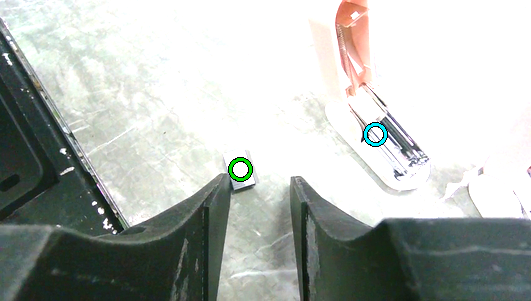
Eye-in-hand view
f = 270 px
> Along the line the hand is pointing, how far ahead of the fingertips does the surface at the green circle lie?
0.4 inches or so.
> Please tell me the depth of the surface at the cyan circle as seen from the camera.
Estimated at 5.6 inches.
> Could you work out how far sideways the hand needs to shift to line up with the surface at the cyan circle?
Just about 2.4 inches to the right.
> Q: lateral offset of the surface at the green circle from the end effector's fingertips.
0.5 inches to the left, more or less.
